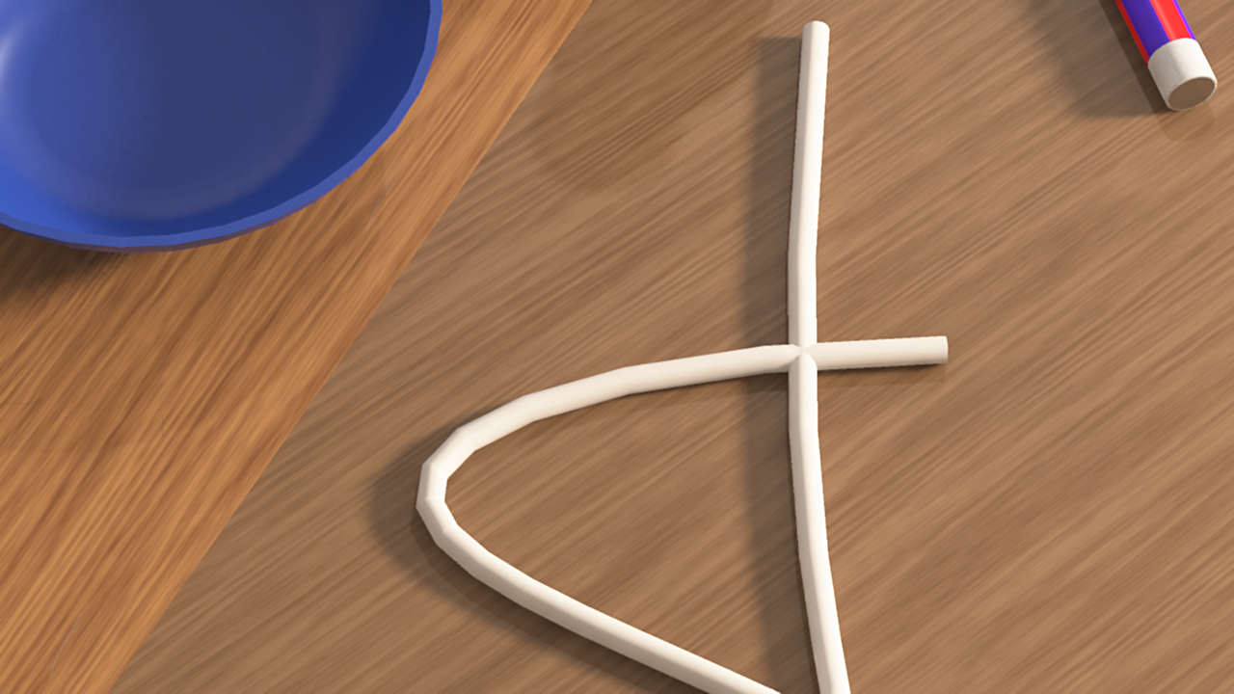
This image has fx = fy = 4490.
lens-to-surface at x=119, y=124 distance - 1159 millimeters
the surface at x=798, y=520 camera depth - 1095 millimeters
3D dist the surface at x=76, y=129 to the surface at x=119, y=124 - 11 millimeters
